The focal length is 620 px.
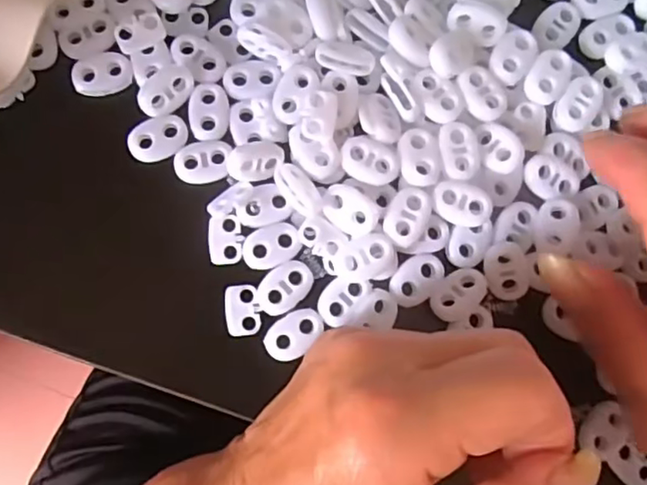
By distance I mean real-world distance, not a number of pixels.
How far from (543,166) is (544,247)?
3.1 centimetres

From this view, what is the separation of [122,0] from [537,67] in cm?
16.1

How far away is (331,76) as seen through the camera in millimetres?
235

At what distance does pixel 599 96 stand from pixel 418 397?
6.11 inches

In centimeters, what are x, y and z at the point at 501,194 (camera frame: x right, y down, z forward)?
(6.8, -1.8, 24.6)

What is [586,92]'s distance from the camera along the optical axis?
0.246 meters

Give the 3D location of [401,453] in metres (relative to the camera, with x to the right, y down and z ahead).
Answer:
(0.018, 0.050, 0.149)

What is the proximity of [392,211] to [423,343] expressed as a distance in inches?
2.53

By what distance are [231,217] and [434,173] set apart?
0.077 metres

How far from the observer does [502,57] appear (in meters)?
0.244

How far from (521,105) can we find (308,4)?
9.1cm

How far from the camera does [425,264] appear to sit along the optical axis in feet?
0.779

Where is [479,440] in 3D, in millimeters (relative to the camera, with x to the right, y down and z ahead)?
(38, 48, 155)

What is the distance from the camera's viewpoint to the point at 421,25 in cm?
23.9

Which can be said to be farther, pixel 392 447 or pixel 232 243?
pixel 232 243

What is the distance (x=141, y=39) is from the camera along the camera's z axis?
0.231 m

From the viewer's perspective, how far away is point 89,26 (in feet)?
0.754

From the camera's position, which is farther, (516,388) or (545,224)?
(545,224)

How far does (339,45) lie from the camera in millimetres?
237

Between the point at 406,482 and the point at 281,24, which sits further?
the point at 281,24

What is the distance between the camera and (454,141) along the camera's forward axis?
0.236m
